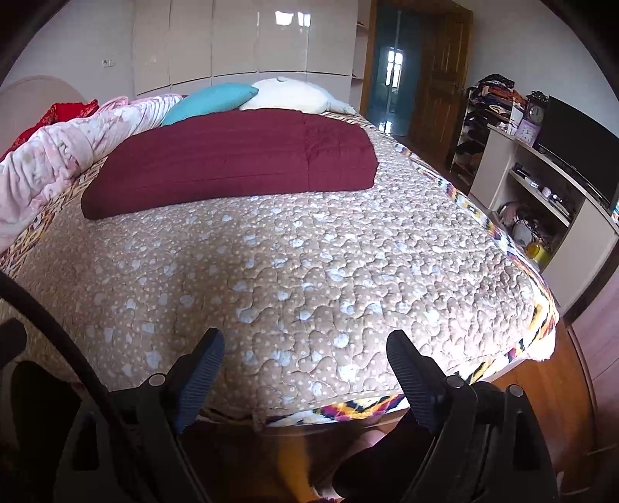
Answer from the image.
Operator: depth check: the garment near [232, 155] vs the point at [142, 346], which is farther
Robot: The garment near [232, 155]
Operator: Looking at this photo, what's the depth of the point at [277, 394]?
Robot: 15.4 centimetres
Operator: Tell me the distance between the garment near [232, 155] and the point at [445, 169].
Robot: 236.8 centimetres
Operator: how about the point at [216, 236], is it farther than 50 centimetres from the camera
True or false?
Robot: False
